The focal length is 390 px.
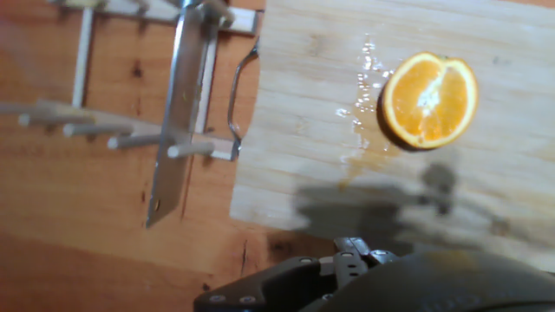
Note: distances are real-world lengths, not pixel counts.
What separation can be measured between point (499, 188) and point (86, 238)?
0.421 m

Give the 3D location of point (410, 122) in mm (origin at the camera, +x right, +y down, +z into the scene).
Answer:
(104, -29, 321)

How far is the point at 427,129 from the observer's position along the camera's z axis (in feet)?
1.057

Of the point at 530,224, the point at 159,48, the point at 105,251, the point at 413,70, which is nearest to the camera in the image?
the point at 413,70

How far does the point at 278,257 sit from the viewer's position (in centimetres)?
40.3

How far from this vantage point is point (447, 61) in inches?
12.42

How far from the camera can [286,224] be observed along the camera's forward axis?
15.18 inches

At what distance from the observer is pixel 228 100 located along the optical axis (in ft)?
1.304

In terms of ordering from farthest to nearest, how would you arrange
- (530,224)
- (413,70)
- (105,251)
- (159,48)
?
(105,251)
(159,48)
(530,224)
(413,70)

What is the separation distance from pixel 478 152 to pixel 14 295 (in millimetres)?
518

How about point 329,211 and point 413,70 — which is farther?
point 329,211

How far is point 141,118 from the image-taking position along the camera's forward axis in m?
0.410

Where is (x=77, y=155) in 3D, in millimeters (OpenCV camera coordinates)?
(-220, -2, 422)

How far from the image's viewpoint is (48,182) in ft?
1.408

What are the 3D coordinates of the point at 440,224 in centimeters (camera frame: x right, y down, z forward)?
(14.6, 6.3, 36.6)

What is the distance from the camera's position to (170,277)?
420mm

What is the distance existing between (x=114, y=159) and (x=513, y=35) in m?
0.401

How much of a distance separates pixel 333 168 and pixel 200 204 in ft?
0.472

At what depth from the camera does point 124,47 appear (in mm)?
406

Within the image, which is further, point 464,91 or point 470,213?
point 470,213

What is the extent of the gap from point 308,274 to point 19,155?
1.370ft

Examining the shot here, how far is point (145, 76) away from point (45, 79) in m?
0.112

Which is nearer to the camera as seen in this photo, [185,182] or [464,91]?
[464,91]
